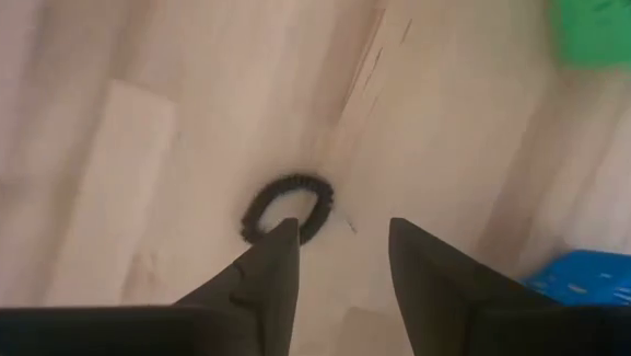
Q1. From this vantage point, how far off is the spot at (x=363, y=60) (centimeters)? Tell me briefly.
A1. About 21.0 cm.

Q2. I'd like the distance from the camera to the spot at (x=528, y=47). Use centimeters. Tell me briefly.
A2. About 21.3 cm.

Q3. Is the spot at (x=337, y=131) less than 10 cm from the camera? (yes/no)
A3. No.

